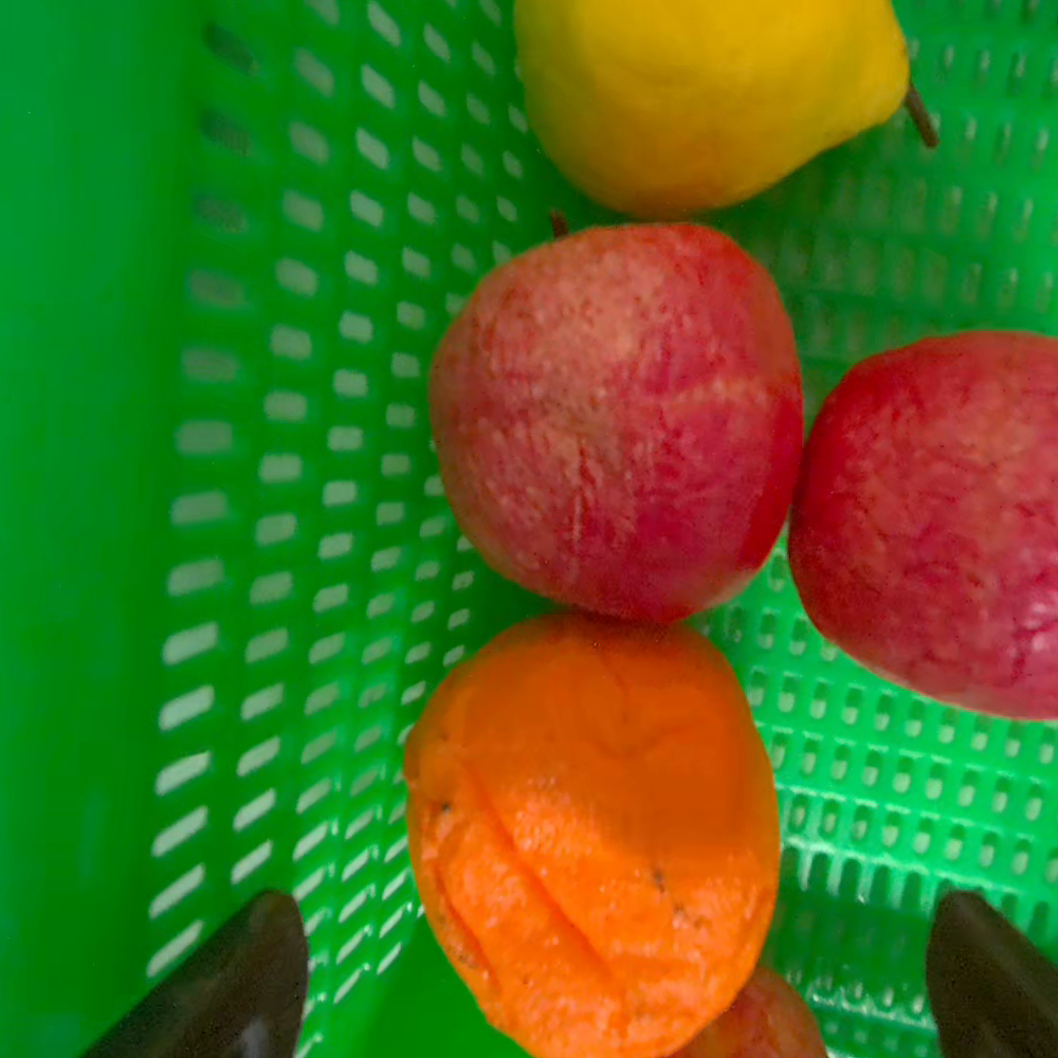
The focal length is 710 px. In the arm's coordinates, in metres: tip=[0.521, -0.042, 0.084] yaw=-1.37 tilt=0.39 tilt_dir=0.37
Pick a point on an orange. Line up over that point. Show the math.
Orange: pixel (596, 840)
Spot straight below the gripper: (617, 903)
Error right in the image ≈ -0.003 m
Error up in the image ≈ 0.009 m
Image right, in the arm's axes = (cos(yaw), sin(yaw)) = (cos(-1.37), sin(-1.37)) = (0.199, -0.980)
Image up, in the arm's axes = (-sin(yaw), cos(yaw)) = (0.980, 0.199)
Move = error right · image right + error up · image up = -0.003 · (0.199, -0.980) + 0.009 · (0.980, 0.199) = (0.008, 0.005) m
Target = tip + move = (0.521, -0.042) + (0.008, 0.005) = (0.529, -0.037) m
Length of the move = √(0.008² + 0.005²) = 0.009 m
Already lined up (within 0.02 m)? 0.009 < 0.02, so yes
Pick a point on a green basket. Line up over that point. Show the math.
Green basket: pixel (151, 130)
Spot straight below the gripper: (617, 903)
Error right in the image ≈ -0.041 m
Error up in the image ≈ 0.088 m
Image right, in the arm's axes = (cos(yaw), sin(yaw)) = (cos(-1.37), sin(-1.37)) = (0.199, -0.980)
Image up, in the arm's axes = (-sin(yaw), cos(yaw)) = (0.980, 0.199)
Move = error right · image right + error up · image up = -0.041 · (0.199, -0.980) + 0.088 · (0.980, 0.199) = (0.078, 0.058) m
Target = tip + move = (0.521, -0.042) + (0.078, 0.058) = (0.599, 0.016) m
Length of the move = √(0.078² + 0.058²) = 0.097 m
Already lined up (within 0.02 m)? 0.097 ≥ 0.02, so no
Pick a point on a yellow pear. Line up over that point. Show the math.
Yellow pear: pixel (709, 38)
Spot straight below the gripper: (617, 903)
Error right in the image ≈ 0.012 m
Error up in the image ≈ 0.111 m
Image right, in the arm's axes = (cos(yaw), sin(yaw)) = (cos(-1.37), sin(-1.37)) = (0.199, -0.980)
Image up, in the arm's axes = (-sin(yaw), cos(yaw)) = (0.980, 0.199)
Move = error right · image right + error up · image up = 0.012 · (0.199, -0.980) + 0.111 · (0.980, 0.199) = (0.111, 0.010) m
Target = tip + move = (0.521, -0.042) + (0.111, 0.010) = (0.632, -0.032) m
Length of the move = √(0.111² + 0.010²) = 0.111 m
Already lined up (within 0.02 m)? 0.111 ≥ 0.02, so no
